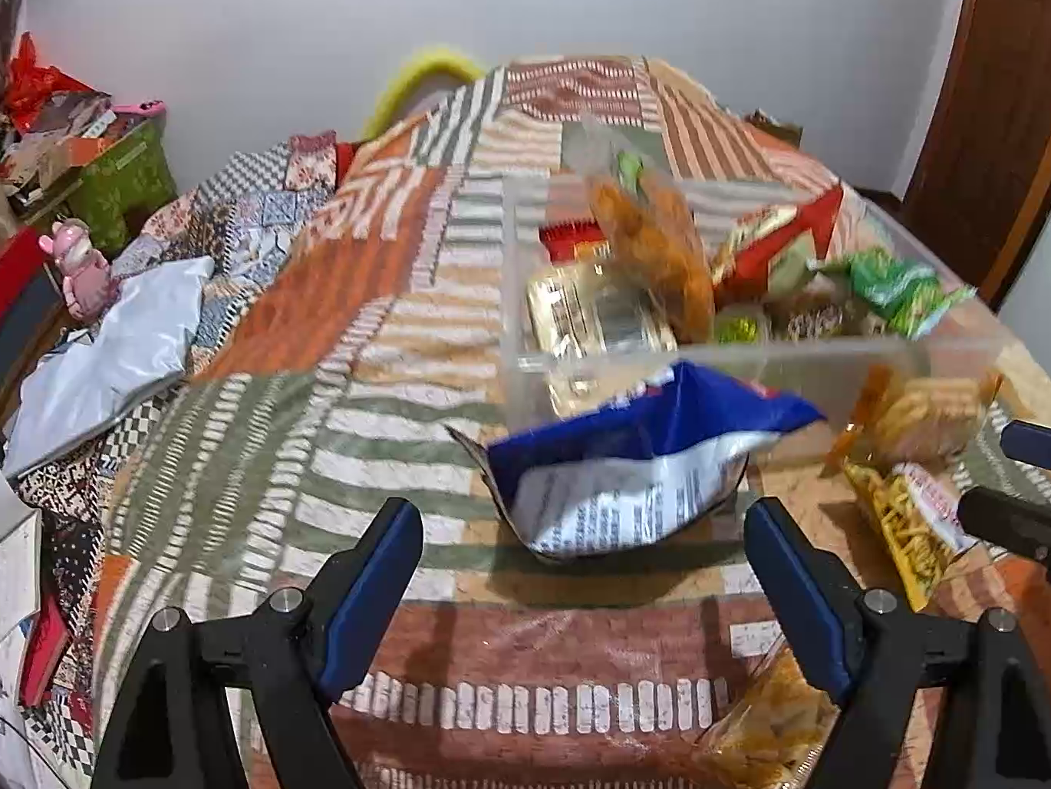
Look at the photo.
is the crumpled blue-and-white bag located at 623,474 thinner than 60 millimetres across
Yes
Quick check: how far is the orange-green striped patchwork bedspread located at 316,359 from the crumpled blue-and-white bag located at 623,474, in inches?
7.7 inches
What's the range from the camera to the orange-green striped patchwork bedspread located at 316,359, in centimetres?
23.0 centimetres
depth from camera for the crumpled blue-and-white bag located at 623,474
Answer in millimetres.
119 millimetres
